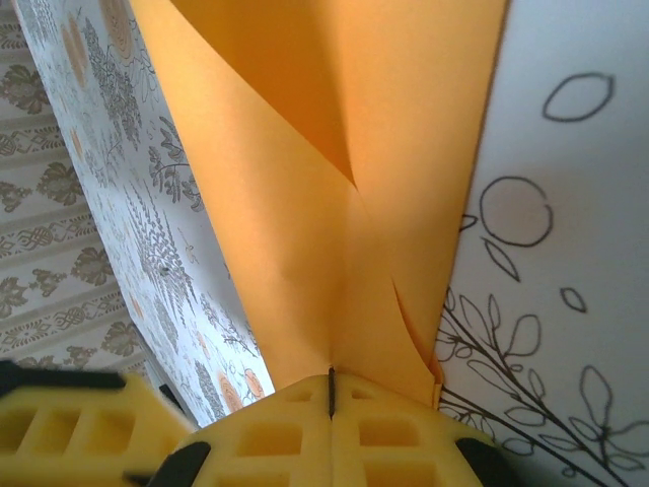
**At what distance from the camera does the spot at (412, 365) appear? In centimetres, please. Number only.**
7.1

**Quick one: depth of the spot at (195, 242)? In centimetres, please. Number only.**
16.8

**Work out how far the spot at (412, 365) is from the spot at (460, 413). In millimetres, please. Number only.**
11

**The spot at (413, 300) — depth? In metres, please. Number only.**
0.064

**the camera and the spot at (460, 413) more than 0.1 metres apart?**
No.

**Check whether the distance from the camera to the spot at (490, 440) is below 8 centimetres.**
Yes.

